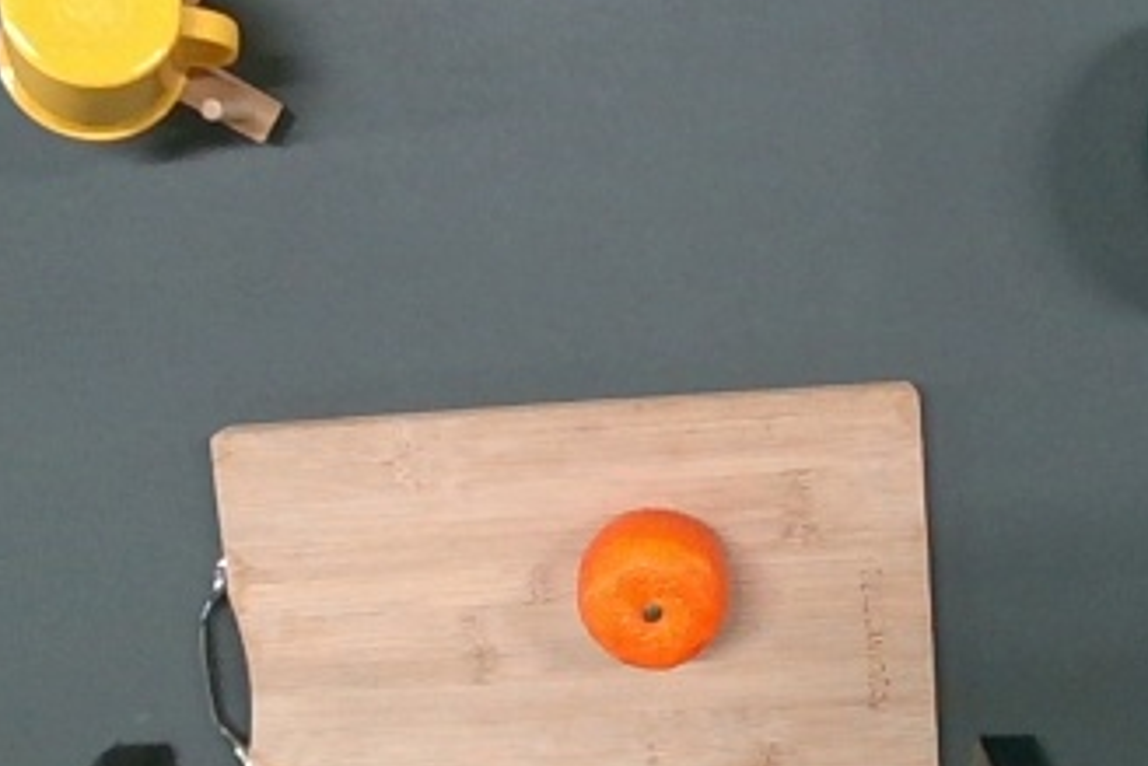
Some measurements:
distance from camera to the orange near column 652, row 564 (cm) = 57.9
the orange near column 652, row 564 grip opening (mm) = 63
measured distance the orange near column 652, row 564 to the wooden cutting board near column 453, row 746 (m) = 0.156
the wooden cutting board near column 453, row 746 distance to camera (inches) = 25.6
